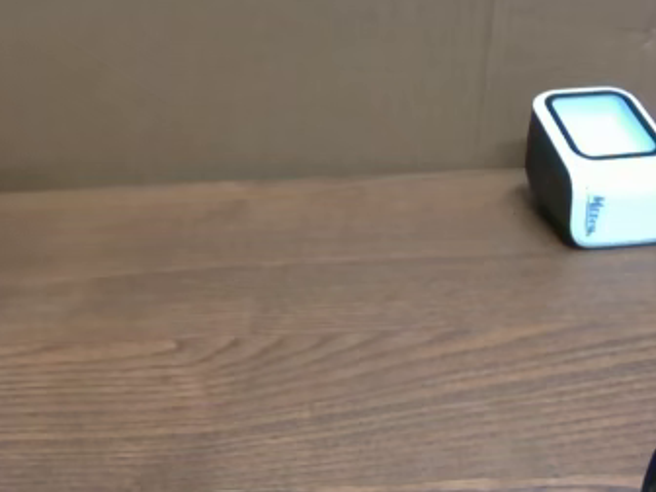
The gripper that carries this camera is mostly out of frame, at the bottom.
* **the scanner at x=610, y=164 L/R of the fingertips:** right
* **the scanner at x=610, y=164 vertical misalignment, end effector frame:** 7 cm down
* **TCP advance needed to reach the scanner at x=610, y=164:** 37 cm
